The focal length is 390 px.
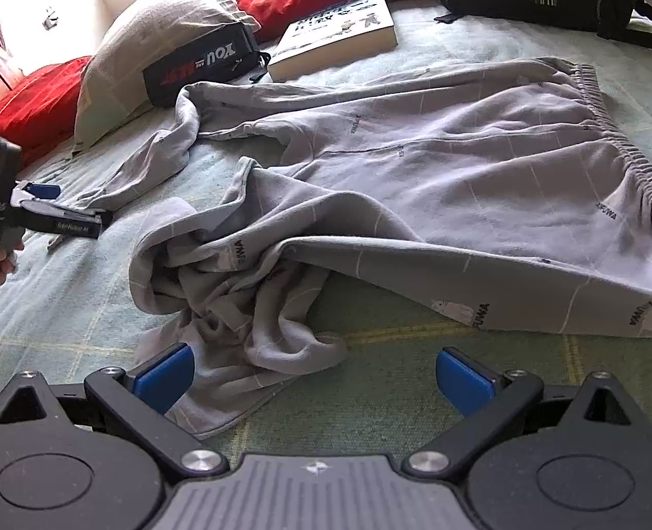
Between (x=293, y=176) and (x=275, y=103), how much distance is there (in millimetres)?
153

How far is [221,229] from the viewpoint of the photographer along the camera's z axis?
218 mm

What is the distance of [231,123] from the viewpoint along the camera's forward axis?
1.318ft

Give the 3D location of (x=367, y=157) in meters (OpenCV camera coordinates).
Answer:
(0.030, -0.077, 0.269)

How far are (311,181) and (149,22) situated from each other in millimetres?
628

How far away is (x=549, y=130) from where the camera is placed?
22.7 cm

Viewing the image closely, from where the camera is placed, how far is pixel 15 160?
22.8 centimetres

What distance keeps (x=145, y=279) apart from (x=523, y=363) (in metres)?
0.20

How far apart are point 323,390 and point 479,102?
9.59 inches

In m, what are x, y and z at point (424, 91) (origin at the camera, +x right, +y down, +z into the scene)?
(0.085, -0.147, 0.299)

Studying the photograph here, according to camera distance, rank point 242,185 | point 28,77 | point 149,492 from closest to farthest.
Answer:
1. point 149,492
2. point 242,185
3. point 28,77

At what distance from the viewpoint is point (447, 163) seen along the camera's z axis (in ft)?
0.80

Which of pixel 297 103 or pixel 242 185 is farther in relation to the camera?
pixel 297 103

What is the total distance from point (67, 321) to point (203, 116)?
29.4 centimetres

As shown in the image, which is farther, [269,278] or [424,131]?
[424,131]

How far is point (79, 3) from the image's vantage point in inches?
63.78

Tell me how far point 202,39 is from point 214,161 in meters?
0.35

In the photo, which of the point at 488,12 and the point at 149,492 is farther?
the point at 488,12

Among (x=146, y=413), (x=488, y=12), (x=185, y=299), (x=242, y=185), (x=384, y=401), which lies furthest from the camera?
(x=488, y=12)

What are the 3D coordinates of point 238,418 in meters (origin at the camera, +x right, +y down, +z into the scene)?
(-0.042, 0.075, 0.175)

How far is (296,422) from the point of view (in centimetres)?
17.0

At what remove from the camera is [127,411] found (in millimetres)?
68

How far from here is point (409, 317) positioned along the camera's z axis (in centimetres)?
18.6
